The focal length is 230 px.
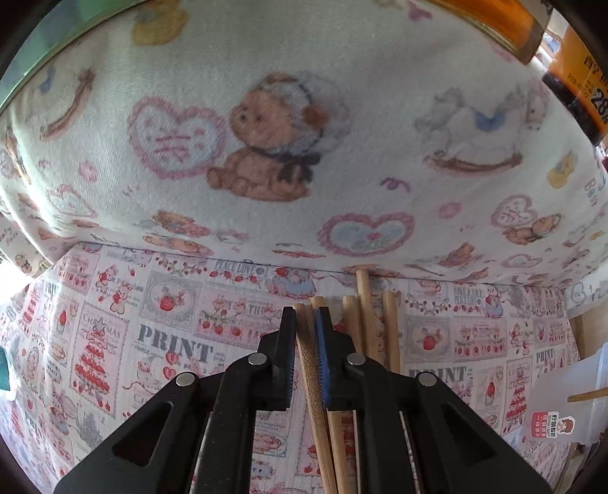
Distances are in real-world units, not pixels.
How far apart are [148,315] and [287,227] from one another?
114mm

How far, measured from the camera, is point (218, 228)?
0.084 m

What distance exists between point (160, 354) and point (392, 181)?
0.149 metres

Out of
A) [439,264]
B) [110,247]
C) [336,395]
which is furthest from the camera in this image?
[110,247]

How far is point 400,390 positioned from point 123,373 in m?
0.157

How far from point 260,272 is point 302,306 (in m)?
0.034

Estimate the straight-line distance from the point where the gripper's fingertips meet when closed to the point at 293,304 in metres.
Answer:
0.009

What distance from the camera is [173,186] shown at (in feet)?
0.204

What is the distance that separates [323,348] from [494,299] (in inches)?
6.83

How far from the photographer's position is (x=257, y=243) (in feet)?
0.321

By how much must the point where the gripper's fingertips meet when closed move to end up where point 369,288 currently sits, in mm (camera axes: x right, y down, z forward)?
(41, -13, 8)

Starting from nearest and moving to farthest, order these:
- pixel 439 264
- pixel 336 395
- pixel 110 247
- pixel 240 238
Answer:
pixel 336 395
pixel 240 238
pixel 439 264
pixel 110 247

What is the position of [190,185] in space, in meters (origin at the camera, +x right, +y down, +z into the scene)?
(-0.034, -0.020, 0.062)

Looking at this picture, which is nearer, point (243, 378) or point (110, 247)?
point (243, 378)

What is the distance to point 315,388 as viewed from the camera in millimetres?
111

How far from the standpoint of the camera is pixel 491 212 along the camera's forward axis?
7.1 cm

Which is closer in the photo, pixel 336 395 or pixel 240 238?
pixel 336 395

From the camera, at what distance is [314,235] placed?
0.087 m

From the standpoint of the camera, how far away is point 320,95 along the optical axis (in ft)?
0.134

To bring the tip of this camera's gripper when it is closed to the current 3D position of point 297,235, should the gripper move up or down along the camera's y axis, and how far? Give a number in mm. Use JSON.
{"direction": "up", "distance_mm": 42}

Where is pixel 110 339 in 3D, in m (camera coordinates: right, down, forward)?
(-0.131, 0.058, 0.111)

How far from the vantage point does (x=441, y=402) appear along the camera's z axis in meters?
0.051

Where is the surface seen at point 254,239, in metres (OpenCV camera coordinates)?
(-0.019, -0.006, 0.092)

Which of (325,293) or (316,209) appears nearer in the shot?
(316,209)

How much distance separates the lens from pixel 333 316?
0.135 meters

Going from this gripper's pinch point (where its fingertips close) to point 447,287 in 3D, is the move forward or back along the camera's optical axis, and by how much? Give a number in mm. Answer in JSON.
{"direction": "forward", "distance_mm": 21}

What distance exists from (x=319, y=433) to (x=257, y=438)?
1.39 inches
